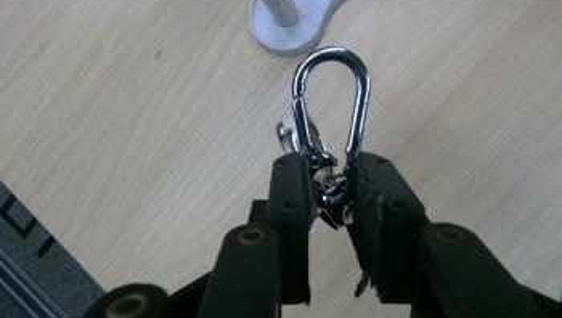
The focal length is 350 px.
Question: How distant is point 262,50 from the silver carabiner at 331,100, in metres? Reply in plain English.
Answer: As the crow flies, the silver carabiner at 331,100 to point 262,50 is 0.07 metres.

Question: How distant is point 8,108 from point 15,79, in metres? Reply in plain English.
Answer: As the crow flies, point 15,79 to point 8,108 is 0.03 metres.

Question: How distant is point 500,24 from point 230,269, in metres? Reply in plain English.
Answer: As the crow flies, point 230,269 to point 500,24 is 0.28 metres.

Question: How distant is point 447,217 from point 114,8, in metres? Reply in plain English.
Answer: As the crow flies, point 114,8 to point 447,217 is 0.34 metres.

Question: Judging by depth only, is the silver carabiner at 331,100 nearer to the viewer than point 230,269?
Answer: no

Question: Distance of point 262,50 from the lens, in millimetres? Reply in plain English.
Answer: The depth of point 262,50 is 288 millimetres.

